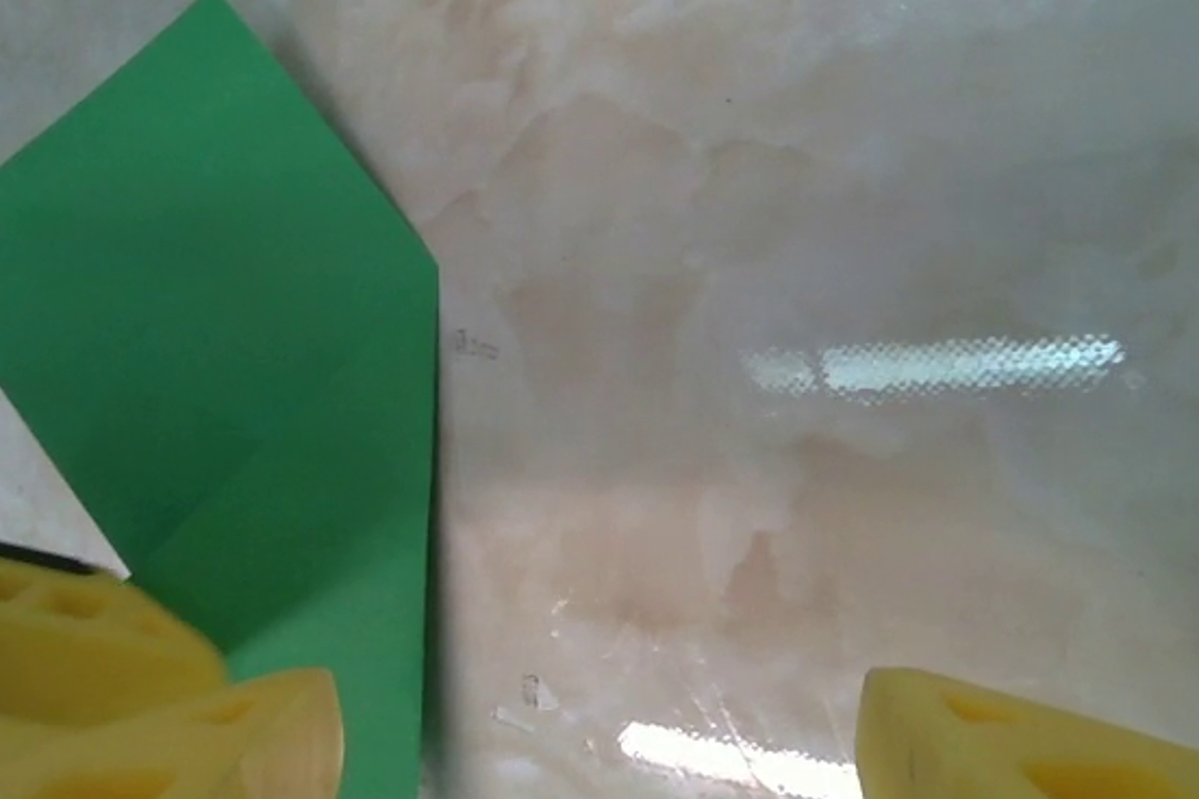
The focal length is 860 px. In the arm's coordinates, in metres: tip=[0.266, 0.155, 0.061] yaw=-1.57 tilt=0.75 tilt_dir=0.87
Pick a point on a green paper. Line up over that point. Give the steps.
Green paper: pixel (224, 357)
Where the gripper would land: (792, 605)
Error right in the image ≈ -0.127 m
Error up in the image ≈ 0.042 m
Image right, in the arm's axes = (cos(yaw), sin(yaw)) = (cos(-1.57), sin(-1.57)) = (0.001, -1.000)
Image up, in the arm's axes = (-sin(yaw), cos(yaw)) = (1.000, 0.001)
Move = error right × image right + error up × image up = -0.127 × (0.001, -1.000) + 0.042 × (1.000, 0.001) = (0.042, 0.127) m
Target = tip + move = (0.266, 0.155) + (0.042, 0.127) = (0.308, 0.282) m
Distance to move = √(0.042² + 0.127²) = 0.134 m
Lined up before the move (within 0.02 m)? 0.134 ≥ 0.02, so no
